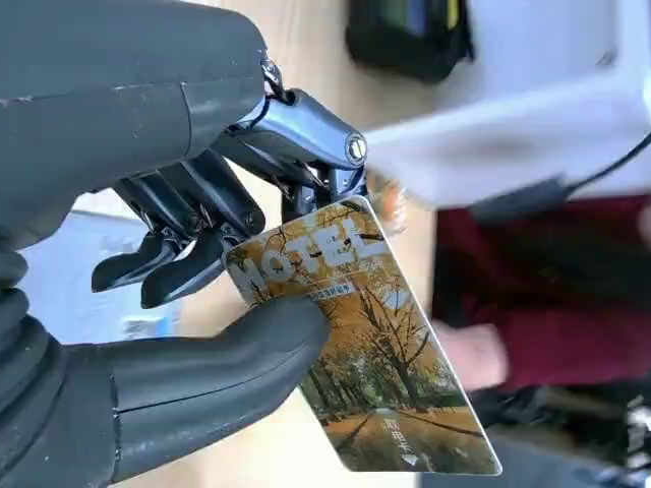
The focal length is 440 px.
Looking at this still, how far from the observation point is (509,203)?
30.2 cm

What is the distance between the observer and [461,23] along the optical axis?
410mm

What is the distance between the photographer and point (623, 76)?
0.24m

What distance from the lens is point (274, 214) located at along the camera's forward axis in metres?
0.33

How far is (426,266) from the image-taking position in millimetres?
487

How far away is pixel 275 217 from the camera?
1.065 feet
